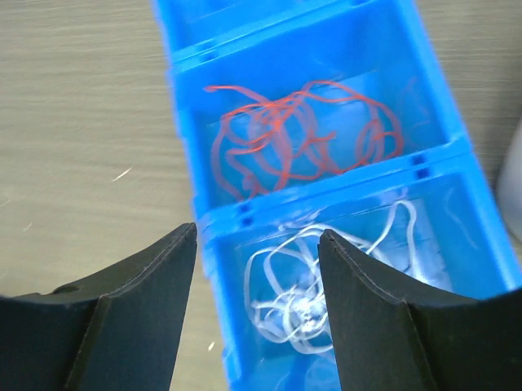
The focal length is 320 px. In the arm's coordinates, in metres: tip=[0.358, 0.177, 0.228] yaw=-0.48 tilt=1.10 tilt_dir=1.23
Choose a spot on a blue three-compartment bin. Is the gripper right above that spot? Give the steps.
Blue three-compartment bin: pixel (267, 46)
Going straight down, the gripper lands at: (307, 250)
Gap right in the image ≈ -0.020 m
Gap up in the image ≈ 0.175 m
Image right, in the arm's axes = (cos(yaw), sin(yaw)) = (cos(-0.48), sin(-0.48)) = (0.887, -0.462)
Image up, in the arm's axes = (-sin(yaw), cos(yaw)) = (0.462, 0.887)
Move = gap right × image right + gap up × image up = -0.020 × (0.887, -0.462) + 0.175 × (0.462, 0.887) = (0.063, 0.164) m
Goal = tip + move = (0.358, 0.177) + (0.063, 0.164) = (0.421, 0.341) m
Length of the move = √(0.063² + 0.164²) = 0.176 m
Lined up (within 0.02 m)? 0.176 ≥ 0.02, so no
